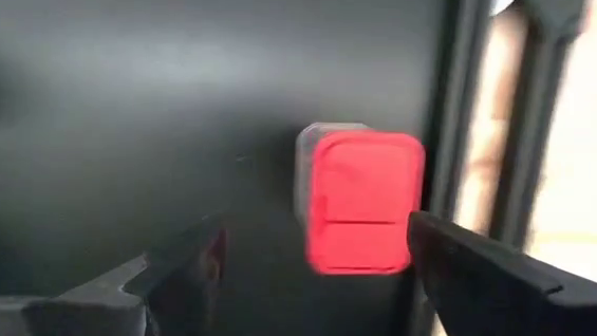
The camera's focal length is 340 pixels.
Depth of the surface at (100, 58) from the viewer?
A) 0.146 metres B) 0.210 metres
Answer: B
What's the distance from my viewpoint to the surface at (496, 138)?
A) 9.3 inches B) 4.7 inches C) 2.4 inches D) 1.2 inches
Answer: A
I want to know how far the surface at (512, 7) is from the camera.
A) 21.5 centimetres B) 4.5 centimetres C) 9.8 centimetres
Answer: A
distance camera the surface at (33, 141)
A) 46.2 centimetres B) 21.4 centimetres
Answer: B
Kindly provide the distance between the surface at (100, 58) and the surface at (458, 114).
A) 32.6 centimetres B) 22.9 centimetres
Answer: B
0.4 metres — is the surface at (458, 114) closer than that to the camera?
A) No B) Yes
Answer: B
